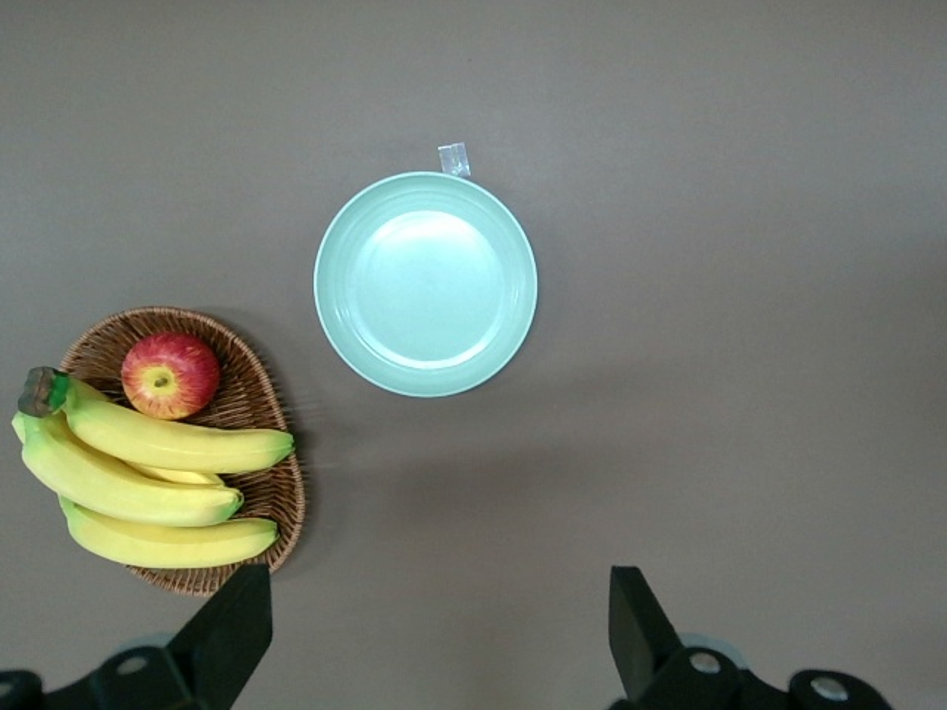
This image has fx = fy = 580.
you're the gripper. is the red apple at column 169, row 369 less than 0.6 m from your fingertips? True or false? true
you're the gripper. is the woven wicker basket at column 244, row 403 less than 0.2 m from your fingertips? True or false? false
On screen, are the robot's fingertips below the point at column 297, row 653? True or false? false
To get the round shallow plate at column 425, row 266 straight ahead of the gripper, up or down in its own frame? up
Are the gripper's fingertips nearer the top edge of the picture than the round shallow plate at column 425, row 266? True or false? false
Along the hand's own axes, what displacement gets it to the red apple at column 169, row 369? 0.248 m to the left, 0.028 m up and 0.315 m forward
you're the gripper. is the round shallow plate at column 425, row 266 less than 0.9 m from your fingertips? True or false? true
